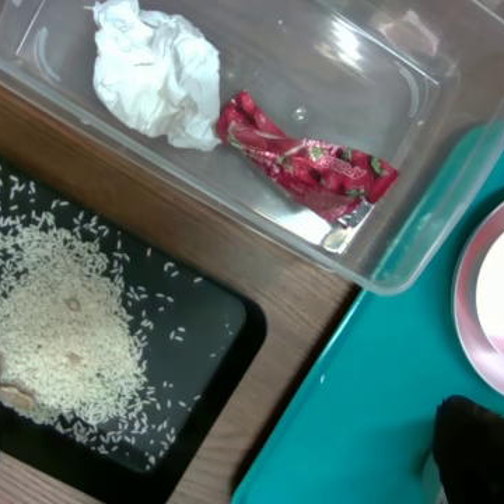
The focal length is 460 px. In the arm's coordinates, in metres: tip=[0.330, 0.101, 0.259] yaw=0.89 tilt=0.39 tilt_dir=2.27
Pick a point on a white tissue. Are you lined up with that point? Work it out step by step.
White tissue: at (157, 56)
Going straight down, the gripper lands at: (192, 271)
Offset right in the image ≈ -0.026 m
Offset up in the image ≈ 0.149 m
Image right, in the arm's axes = (cos(yaw), sin(yaw)) = (cos(0.89), sin(0.89)) = (0.629, 0.777)
Image up, in the arm's axes = (-sin(yaw), cos(yaw)) = (-0.777, 0.629)
Move = offset right · image right + offset up · image up = -0.026 · (0.629, 0.777) + 0.149 · (-0.777, 0.629) = (-0.132, 0.074) m
New position = tip + move = (0.330, 0.101) + (-0.132, 0.074) = (0.198, 0.175) m
Distance to move = √((-0.132)² + 0.074²) = 0.151 m
Lined up (within 0.02 m)? 0.151 ≥ 0.02, so no
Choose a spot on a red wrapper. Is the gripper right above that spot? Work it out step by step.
Red wrapper: at (335, 177)
Going straight down, the gripper lands at: (192, 271)
Offset right in the image ≈ 0.094 m
Offset up in the image ≈ 0.070 m
Image right, in the arm's axes = (cos(yaw), sin(yaw)) = (cos(0.89), sin(0.89)) = (0.629, 0.777)
Image up, in the arm's axes = (-sin(yaw), cos(yaw)) = (-0.777, 0.629)
Move = offset right · image right + offset up · image up = 0.094 · (0.629, 0.777) + 0.070 · (-0.777, 0.629) = (0.005, 0.117) m
New position = tip + move = (0.330, 0.101) + (0.005, 0.117) = (0.335, 0.218) m
Distance to move = √(0.005² + 0.117²) = 0.117 m
Lined up (within 0.02 m)? 0.117 ≥ 0.02, so no
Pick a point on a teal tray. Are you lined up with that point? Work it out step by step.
Teal tray: at (345, 454)
Going straight down, the gripper lands at: (192, 271)
Offset right in the image ≈ 0.127 m
Offset up in the image ≈ -0.154 m
Image right, in the arm's axes = (cos(yaw), sin(yaw)) = (cos(0.89), sin(0.89)) = (0.629, 0.777)
Image up, in the arm's axes = (-sin(yaw), cos(yaw)) = (-0.777, 0.629)
Move = offset right · image right + offset up · image up = 0.127 · (0.629, 0.777) + (-0.154) · (-0.777, 0.629) = (0.200, 0.002) m
New position = tip + move = (0.330, 0.101) + (0.200, 0.002) = (0.530, 0.103) m
Distance to move = √(0.200² + 0.002²) = 0.200 m
Lined up (within 0.02 m)? 0.200 ≥ 0.02, so no
